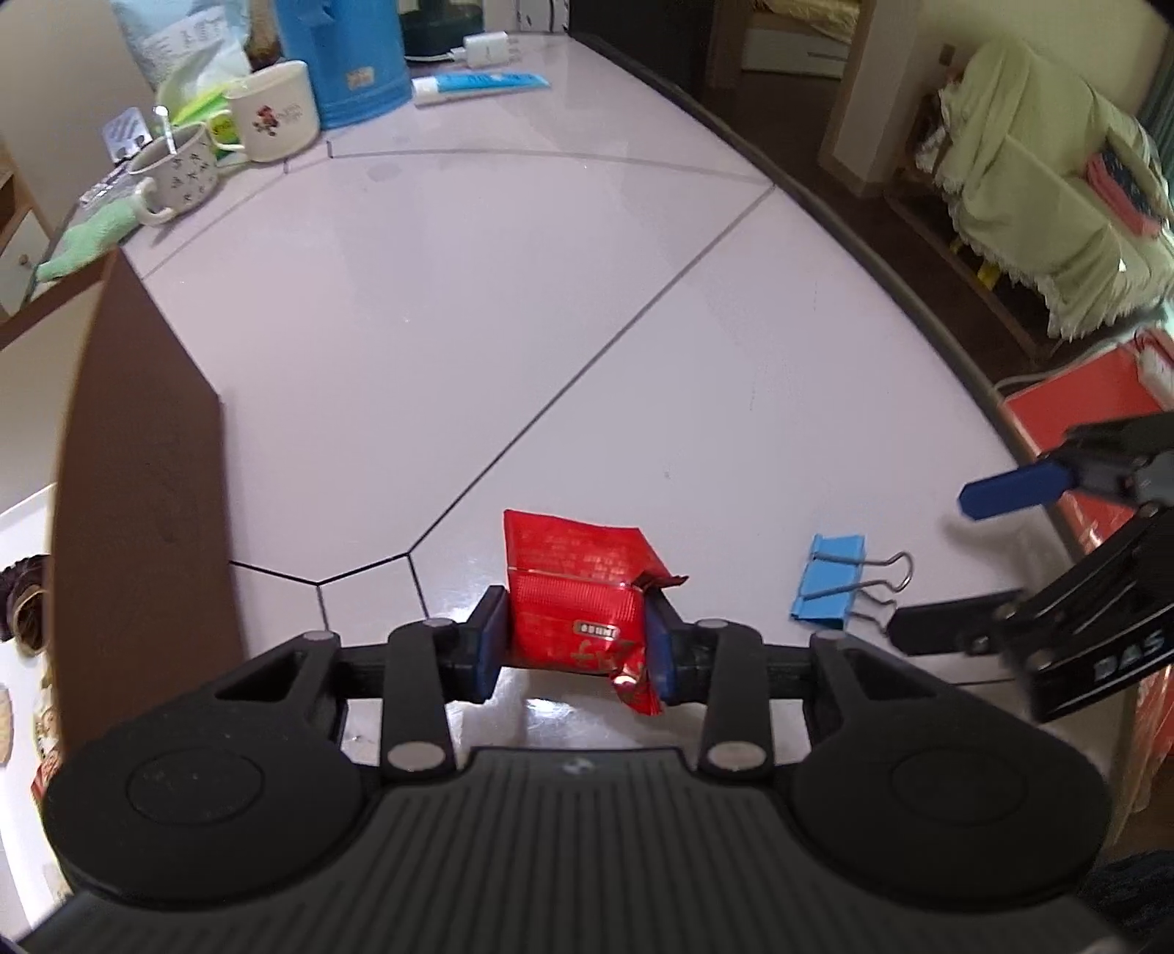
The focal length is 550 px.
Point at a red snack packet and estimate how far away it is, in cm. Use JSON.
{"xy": [580, 581], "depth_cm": 14.3}
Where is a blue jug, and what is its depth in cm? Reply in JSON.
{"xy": [348, 44], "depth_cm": 36.6}
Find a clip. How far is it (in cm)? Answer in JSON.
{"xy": [837, 561], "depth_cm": 21.4}
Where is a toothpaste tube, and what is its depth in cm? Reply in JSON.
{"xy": [442, 87], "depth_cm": 43.5}
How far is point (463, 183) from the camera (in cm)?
36.9
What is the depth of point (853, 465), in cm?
25.6
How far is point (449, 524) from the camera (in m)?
0.233
